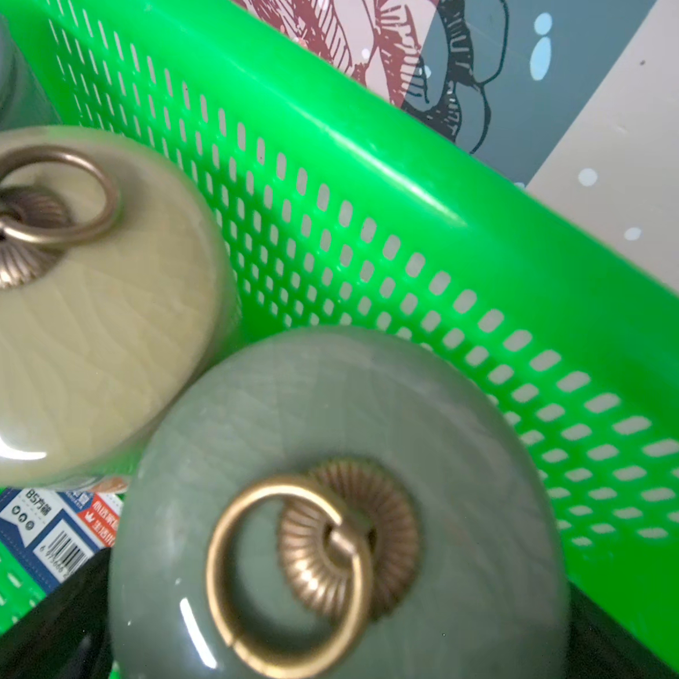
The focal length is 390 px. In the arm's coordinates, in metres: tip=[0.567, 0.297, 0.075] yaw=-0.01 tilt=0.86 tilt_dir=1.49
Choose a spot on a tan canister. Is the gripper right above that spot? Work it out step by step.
Tan canister: pixel (14, 336)
Going straight down, the gripper lands at: (313, 566)
Error right in the image ≈ -0.057 m
Error up in the image ≈ 0.037 m
Image right, in the arm's axes = (cos(yaw), sin(yaw)) = (cos(-0.01), sin(-0.01)) = (1.000, -0.010)
Image up, in the arm's axes = (-sin(yaw), cos(yaw)) = (0.010, 1.000)
Move = error right × image right + error up × image up = -0.057 × (1.000, -0.010) + 0.037 × (0.010, 1.000) = (-0.057, 0.038) m
New position = tip + move = (0.567, 0.297) + (-0.057, 0.038) = (0.510, 0.335) m
Length of the move = √((-0.057)² + 0.038²) = 0.069 m
Lined up (within 0.02 m)? 0.069 ≥ 0.02, so no
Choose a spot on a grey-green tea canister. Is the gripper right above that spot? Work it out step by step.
Grey-green tea canister: pixel (326, 432)
Going straight down, the gripper lands at: (313, 566)
Error right in the image ≈ -0.001 m
Error up in the image ≈ 0.022 m
Image right, in the arm's axes = (cos(yaw), sin(yaw)) = (cos(-0.01), sin(-0.01)) = (1.000, -0.010)
Image up, in the arm's axes = (-sin(yaw), cos(yaw)) = (0.010, 1.000)
Move = error right × image right + error up × image up = -0.001 × (1.000, -0.010) + 0.022 × (0.010, 1.000) = (-0.001, 0.022) m
New position = tip + move = (0.567, 0.297) + (-0.001, 0.022) = (0.566, 0.319) m
Length of the move = √((-0.001)² + 0.022²) = 0.022 m
Lined up (within 0.02 m)? 0.022 ≥ 0.02, so no
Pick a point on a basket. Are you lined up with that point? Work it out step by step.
Basket: pixel (595, 288)
Going straight down, the gripper lands at: (313, 566)
Error right in the image ≈ 0.055 m
Error up in the image ≈ 0.052 m
Image right, in the arm's axes = (cos(yaw), sin(yaw)) = (cos(-0.01), sin(-0.01)) = (1.000, -0.010)
Image up, in the arm's axes = (-sin(yaw), cos(yaw)) = (0.010, 1.000)
Move = error right × image right + error up × image up = 0.055 × (1.000, -0.010) + 0.052 × (0.010, 1.000) = (0.056, 0.051) m
New position = tip + move = (0.567, 0.297) + (0.056, 0.051) = (0.623, 0.348) m
Length of the move = √(0.056² + 0.051²) = 0.076 m
Lined up (within 0.02 m)? 0.076 ≥ 0.02, so no
